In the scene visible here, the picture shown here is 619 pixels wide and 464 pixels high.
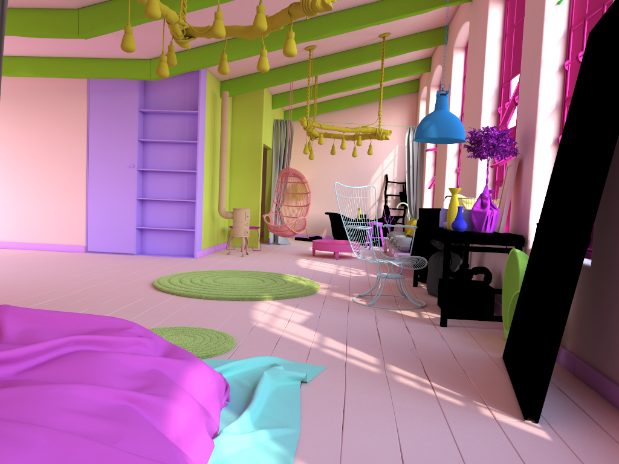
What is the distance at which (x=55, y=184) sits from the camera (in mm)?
8743

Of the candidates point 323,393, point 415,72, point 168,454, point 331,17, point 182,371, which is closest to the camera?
point 168,454

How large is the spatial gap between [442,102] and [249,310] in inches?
111

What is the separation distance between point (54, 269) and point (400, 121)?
368 inches

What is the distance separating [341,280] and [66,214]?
4813 mm

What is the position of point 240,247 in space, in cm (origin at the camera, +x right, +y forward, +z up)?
(-139, 1080, -19)

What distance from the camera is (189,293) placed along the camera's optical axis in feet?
17.8

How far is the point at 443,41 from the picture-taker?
9.26m

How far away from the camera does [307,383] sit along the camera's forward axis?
3031 millimetres

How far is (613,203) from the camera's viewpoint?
3.06 meters

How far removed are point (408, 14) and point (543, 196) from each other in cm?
400

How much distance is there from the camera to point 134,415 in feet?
5.97

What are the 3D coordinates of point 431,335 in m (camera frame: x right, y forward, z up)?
(0.98, 4.28, -0.77)

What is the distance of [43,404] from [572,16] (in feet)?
15.1

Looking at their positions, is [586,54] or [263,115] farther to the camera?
[263,115]

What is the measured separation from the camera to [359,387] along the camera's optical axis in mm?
3008

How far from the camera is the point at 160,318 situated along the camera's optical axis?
4.44m

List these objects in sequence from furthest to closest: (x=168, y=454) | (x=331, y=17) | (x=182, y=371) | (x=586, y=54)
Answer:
1. (x=331, y=17)
2. (x=586, y=54)
3. (x=182, y=371)
4. (x=168, y=454)

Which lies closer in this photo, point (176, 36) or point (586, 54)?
point (586, 54)

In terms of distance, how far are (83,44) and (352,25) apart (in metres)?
3.61

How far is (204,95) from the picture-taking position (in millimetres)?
8648

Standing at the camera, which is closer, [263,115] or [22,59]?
[22,59]

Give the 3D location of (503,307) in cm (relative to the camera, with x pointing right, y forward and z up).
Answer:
(157, 434, -56)
